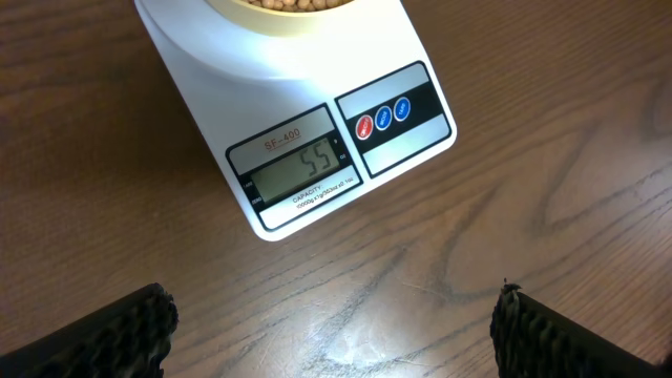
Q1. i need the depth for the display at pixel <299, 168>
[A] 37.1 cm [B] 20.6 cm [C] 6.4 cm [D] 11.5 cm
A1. B

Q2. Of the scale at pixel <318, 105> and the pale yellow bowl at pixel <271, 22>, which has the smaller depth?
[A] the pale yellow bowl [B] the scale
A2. A

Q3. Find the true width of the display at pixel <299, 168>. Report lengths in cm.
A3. 1.8 cm

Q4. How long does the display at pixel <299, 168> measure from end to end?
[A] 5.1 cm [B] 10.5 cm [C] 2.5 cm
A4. A

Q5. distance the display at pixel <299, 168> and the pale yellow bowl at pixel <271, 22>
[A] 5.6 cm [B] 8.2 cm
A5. B

